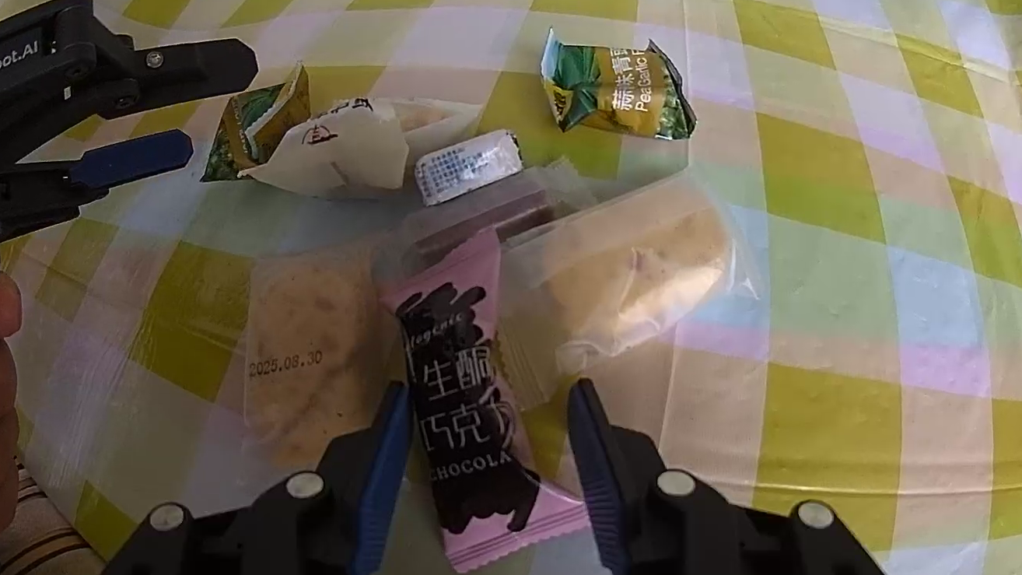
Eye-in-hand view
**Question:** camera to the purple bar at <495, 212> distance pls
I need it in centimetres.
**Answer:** 14 centimetres

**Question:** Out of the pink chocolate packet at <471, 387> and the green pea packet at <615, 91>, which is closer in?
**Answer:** The pink chocolate packet

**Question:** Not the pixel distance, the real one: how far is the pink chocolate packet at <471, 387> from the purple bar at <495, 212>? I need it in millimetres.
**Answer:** 57 millimetres

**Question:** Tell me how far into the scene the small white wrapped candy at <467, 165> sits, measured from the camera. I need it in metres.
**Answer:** 0.15 metres

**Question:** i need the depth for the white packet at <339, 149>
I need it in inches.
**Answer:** 5 inches

